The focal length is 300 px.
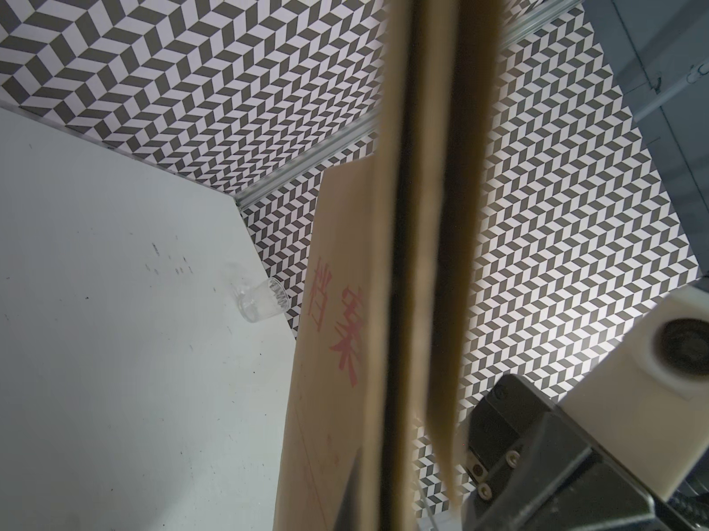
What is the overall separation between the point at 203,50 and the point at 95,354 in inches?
15.45

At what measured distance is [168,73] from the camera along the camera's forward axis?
0.439 m

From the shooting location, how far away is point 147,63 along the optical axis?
0.417 m

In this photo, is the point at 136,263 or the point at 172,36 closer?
the point at 172,36

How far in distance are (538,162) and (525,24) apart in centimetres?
28.5

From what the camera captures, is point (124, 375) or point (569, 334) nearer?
point (124, 375)

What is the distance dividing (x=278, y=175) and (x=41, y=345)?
575 millimetres

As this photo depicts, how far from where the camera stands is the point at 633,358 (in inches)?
4.78

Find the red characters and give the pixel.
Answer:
(350, 338)

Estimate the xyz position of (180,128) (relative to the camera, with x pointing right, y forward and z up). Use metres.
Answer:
(-0.296, 0.529, 0.216)

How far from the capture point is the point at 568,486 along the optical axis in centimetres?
10.8

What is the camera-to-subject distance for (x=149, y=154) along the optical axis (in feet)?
1.787

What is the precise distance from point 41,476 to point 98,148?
413 millimetres

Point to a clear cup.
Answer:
(261, 303)

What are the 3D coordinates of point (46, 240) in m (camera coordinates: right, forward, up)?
(-0.349, 0.348, 0.026)

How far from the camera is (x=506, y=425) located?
15.4cm

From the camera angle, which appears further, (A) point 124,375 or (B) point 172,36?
(B) point 172,36

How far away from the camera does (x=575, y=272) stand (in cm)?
67.6

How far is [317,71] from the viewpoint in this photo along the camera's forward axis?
55.9 cm
